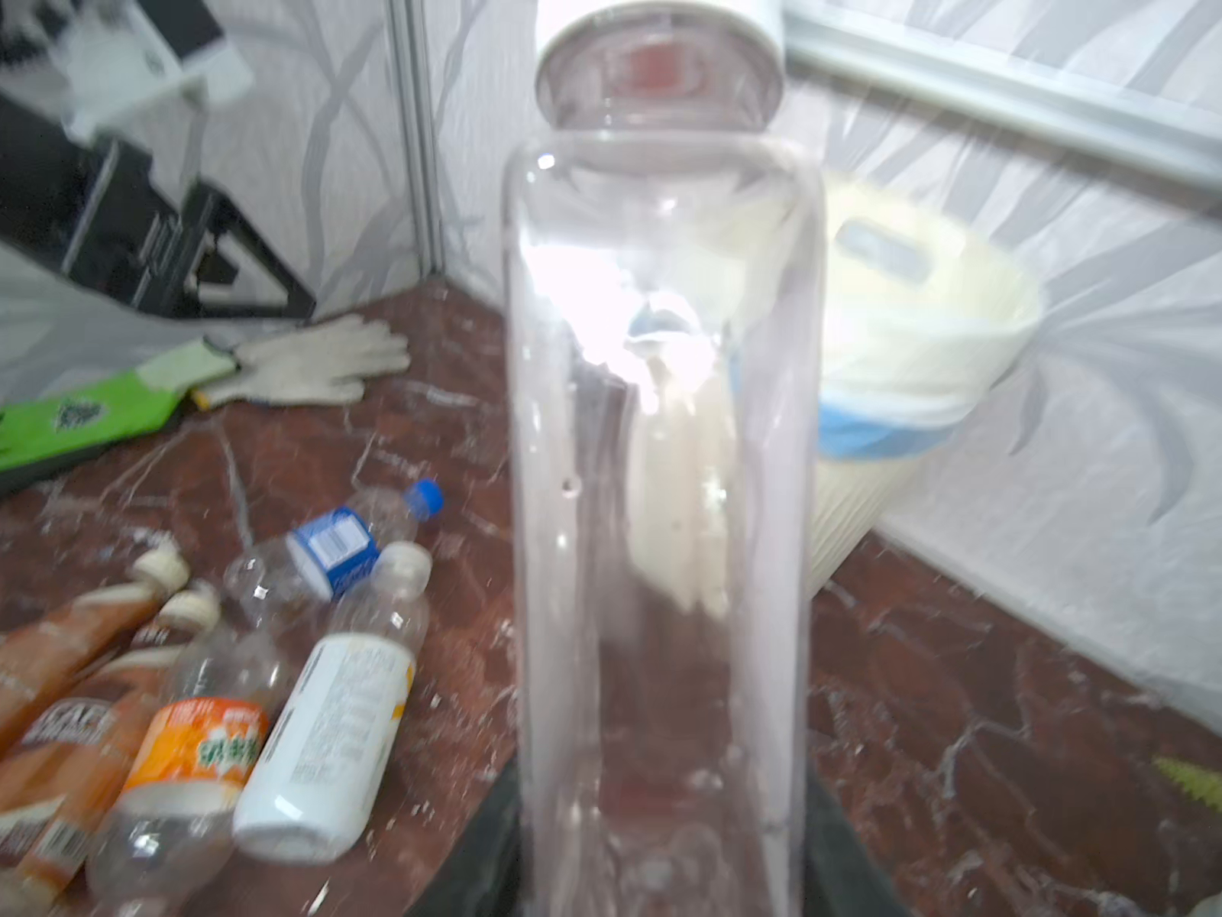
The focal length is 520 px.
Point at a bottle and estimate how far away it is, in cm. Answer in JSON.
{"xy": [302, 813], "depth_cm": 26.7}
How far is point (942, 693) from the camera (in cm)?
45.9
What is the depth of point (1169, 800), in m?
0.43
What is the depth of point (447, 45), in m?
0.65
